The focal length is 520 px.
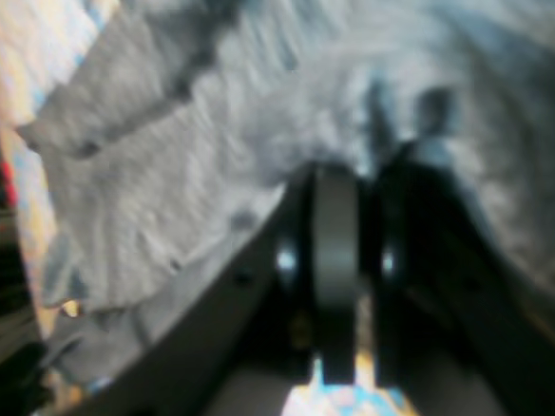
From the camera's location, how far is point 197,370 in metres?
0.068

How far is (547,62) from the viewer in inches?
3.88

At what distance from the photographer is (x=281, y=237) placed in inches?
3.66

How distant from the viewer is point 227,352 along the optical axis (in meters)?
0.070

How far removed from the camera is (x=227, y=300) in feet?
0.268

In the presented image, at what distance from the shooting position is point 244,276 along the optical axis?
0.290 feet

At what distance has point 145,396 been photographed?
64mm
